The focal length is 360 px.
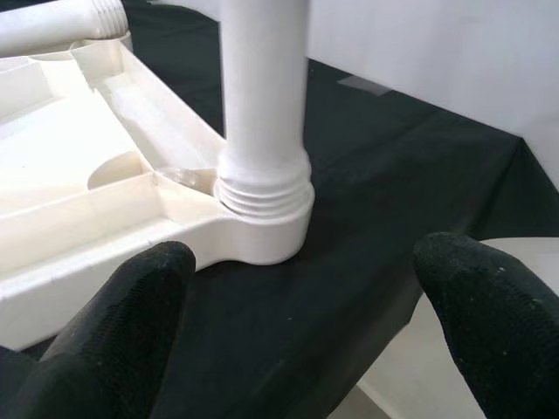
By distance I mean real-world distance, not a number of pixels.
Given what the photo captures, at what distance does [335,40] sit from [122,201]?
0.349 m

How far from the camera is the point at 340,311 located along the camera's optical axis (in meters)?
0.185

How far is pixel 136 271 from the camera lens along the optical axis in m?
0.077

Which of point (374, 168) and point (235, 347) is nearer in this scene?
point (235, 347)

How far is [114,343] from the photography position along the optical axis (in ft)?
0.204

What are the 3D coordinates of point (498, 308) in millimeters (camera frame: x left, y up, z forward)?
(-41, -19, 70)

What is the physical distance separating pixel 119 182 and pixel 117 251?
0.047 m

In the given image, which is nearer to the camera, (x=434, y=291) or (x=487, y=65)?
(x=434, y=291)

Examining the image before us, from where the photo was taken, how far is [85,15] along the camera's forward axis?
1.149 ft

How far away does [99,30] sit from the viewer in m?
0.362

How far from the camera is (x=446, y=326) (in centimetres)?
8.4

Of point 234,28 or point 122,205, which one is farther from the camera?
point 122,205

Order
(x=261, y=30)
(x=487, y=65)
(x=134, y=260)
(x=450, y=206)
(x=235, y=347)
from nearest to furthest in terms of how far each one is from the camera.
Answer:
(x=134, y=260) < (x=261, y=30) < (x=235, y=347) < (x=450, y=206) < (x=487, y=65)

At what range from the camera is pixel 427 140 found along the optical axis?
326 mm

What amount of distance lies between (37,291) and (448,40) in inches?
15.14

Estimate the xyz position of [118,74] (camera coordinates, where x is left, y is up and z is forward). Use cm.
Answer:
(17.9, 14.3, 38.4)

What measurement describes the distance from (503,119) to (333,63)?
20.6 cm

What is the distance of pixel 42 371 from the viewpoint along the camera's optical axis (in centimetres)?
5.3

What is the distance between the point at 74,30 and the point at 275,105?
0.312 m

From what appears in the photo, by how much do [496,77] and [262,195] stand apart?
0.945 ft

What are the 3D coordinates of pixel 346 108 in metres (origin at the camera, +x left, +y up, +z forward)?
(-0.062, 0.102, 0.369)

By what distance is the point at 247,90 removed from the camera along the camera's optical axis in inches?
5.79

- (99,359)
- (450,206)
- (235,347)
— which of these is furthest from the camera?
(450,206)
